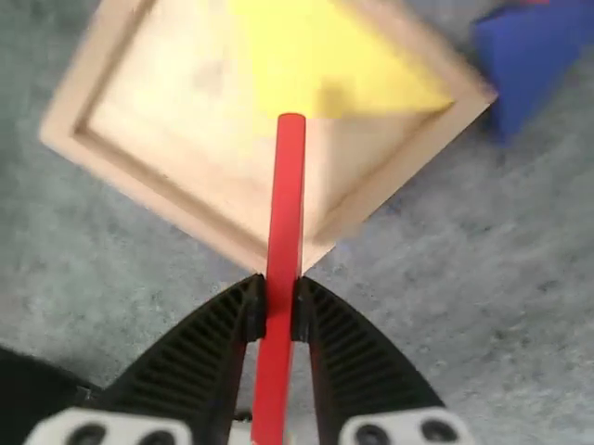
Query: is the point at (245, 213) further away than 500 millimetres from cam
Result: No
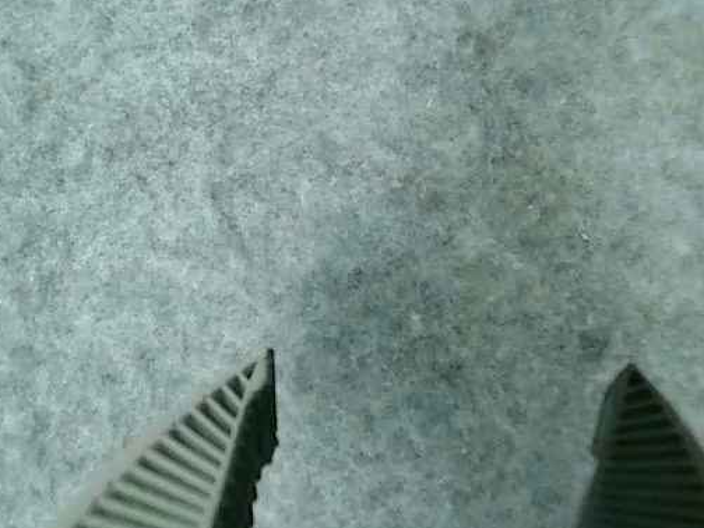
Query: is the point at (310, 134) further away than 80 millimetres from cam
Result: Yes
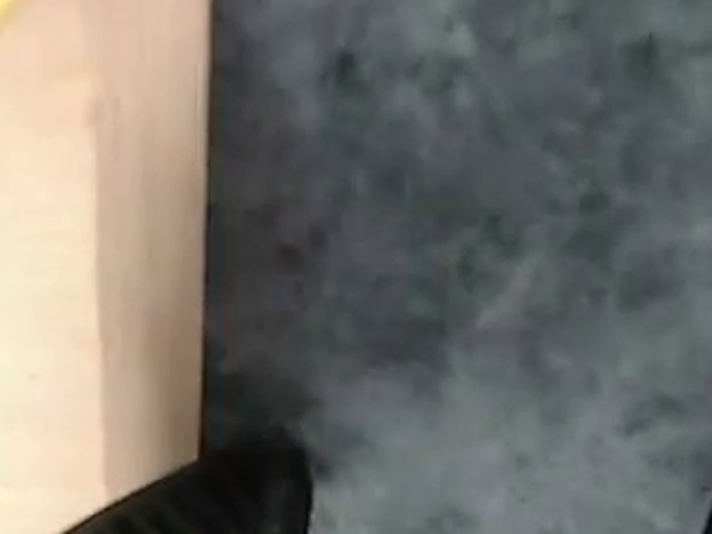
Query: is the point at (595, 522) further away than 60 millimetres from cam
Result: Yes
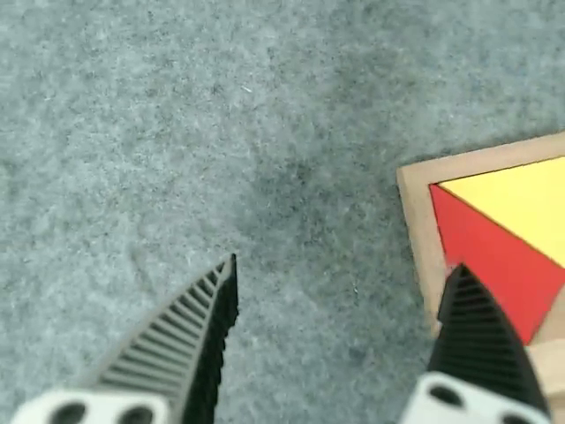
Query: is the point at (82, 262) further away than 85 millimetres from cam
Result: Yes
